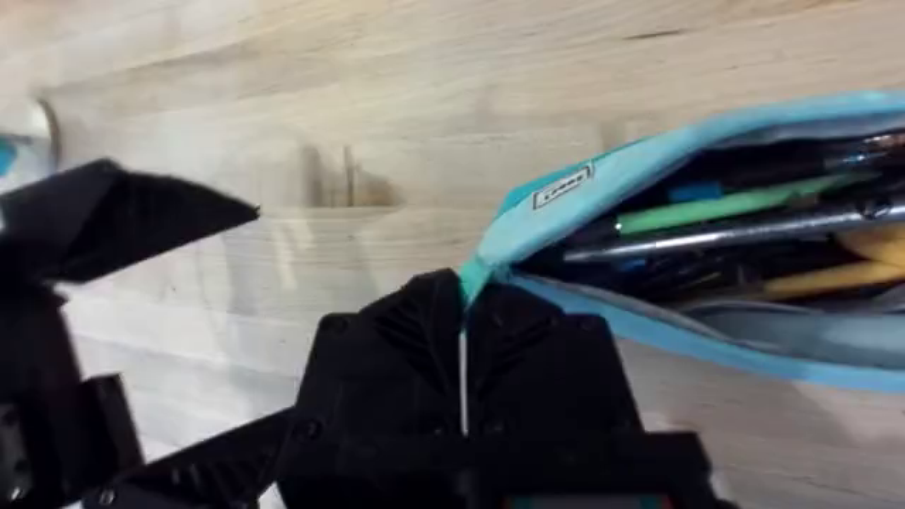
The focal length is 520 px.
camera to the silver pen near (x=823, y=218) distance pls Depth: 19.9 centimeters.
